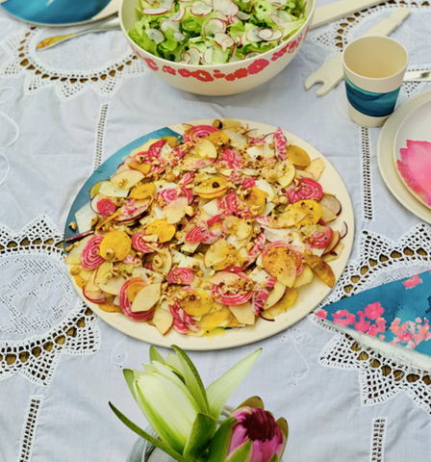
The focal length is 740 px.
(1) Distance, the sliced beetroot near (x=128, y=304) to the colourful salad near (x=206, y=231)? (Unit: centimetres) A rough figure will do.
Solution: around 13 centimetres
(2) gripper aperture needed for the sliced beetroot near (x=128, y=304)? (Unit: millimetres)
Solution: around 44 millimetres
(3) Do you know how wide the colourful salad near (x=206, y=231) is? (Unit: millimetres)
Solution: around 346 millimetres
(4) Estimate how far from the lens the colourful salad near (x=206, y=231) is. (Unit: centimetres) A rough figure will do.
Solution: around 91 centimetres
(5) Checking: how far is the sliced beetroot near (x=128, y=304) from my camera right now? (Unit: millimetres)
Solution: around 891 millimetres
